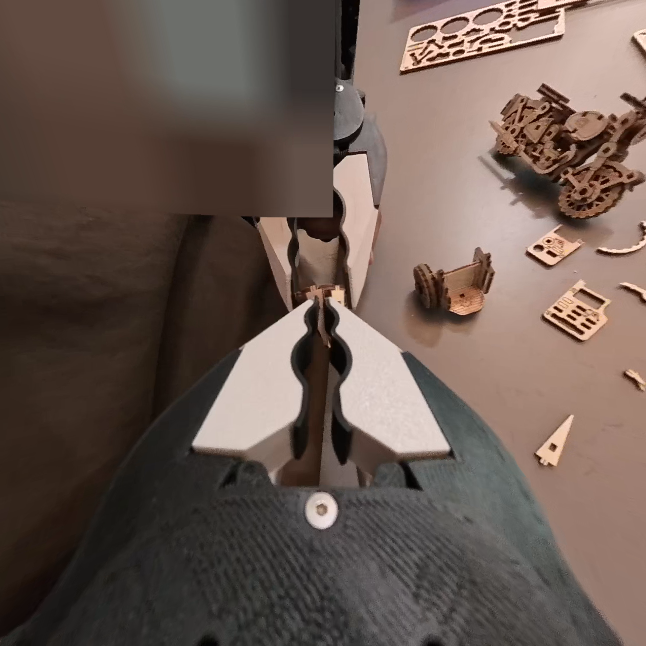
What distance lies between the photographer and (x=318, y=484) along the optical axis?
0.655ft

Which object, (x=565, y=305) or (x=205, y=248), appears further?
(x=205, y=248)

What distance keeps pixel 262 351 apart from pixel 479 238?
0.221 metres

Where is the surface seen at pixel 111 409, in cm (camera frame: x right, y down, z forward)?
(-12.6, 5.2, 16.2)

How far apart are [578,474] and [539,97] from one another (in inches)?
13.04

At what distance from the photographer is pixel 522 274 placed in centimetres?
20.8

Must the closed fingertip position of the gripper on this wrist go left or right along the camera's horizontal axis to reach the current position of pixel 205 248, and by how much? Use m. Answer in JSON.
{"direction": "left", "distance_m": 0.115}

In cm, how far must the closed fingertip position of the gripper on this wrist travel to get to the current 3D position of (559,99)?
24.5

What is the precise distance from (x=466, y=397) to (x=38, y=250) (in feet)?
0.875

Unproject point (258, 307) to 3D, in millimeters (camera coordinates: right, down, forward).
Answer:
(-66, -16, 280)

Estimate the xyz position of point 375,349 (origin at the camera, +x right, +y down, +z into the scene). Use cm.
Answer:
(1.9, 0.9, 9.6)

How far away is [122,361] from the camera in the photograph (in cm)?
16.9

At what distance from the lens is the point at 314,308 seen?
0.123 m

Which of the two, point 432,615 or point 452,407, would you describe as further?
point 452,407

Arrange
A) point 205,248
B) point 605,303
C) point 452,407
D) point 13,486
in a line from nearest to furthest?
point 452,407, point 13,486, point 605,303, point 205,248

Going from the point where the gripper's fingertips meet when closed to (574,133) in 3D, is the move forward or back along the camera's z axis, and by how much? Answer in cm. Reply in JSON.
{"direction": "forward", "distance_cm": 4.4}

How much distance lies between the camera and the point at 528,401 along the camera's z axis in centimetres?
17.7

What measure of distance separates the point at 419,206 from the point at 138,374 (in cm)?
27.3

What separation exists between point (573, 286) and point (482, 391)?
0.100 metres

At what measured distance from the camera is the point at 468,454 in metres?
0.063

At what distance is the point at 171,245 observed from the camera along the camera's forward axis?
0.210 m

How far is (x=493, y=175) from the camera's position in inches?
9.79

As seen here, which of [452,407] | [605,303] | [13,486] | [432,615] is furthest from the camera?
[605,303]

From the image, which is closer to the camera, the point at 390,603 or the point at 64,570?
the point at 390,603

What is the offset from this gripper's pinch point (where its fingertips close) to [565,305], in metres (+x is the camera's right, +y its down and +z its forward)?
(0.169, 0.002, 0.036)

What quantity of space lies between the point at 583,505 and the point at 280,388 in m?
0.192

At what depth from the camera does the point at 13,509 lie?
0.125 meters
